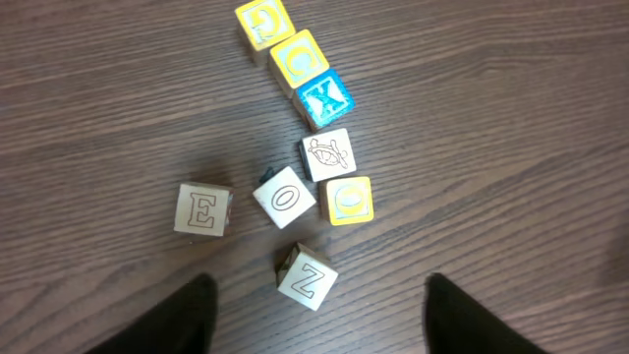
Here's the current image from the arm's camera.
Q: Gripper needs to go left or right to reach the pale cream block located at (x=203, y=202)?
A: left
Q: How far is the blue-faced block located at (x=321, y=99) from my fingertips?
A: about 0.139 metres
Q: How far must the end effector move forward until its tips are level with the pale cream block located at (x=203, y=202)?
A: about 0.100 metres
